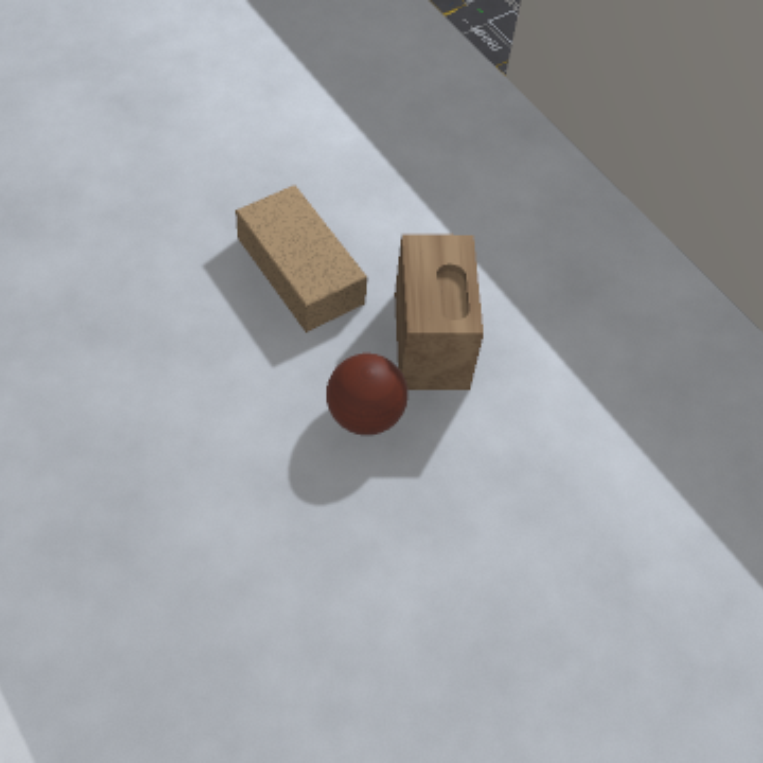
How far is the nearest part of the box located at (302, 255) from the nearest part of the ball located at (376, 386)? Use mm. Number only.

42

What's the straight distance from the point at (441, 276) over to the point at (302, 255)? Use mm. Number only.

85

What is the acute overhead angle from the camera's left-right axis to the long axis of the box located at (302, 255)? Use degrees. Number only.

57

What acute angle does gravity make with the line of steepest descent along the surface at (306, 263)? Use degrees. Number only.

90

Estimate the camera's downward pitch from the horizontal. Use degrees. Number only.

57

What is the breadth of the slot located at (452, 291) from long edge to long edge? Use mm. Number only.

16

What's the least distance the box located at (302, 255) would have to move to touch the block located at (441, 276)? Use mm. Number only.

17

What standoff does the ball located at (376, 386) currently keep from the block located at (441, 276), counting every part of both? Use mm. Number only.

4

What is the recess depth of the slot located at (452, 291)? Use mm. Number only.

6

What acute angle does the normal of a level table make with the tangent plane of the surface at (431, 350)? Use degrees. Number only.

0

